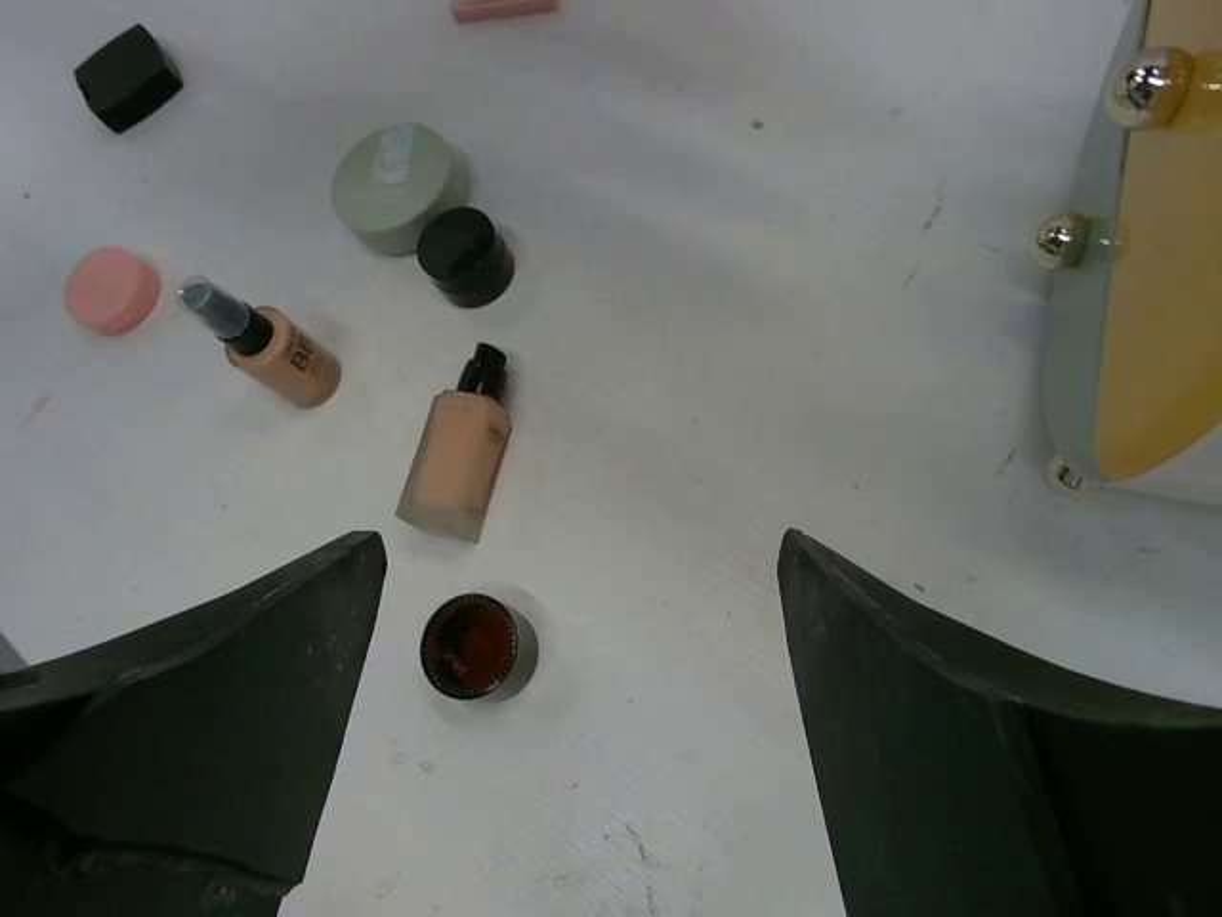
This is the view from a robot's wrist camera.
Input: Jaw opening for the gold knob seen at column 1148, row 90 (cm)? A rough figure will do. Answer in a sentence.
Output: The real-world width of the gold knob seen at column 1148, row 90 is close to 2 cm.
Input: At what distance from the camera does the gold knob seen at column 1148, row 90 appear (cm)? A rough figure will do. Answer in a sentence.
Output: The range from the camera to the gold knob seen at column 1148, row 90 is 22 cm.
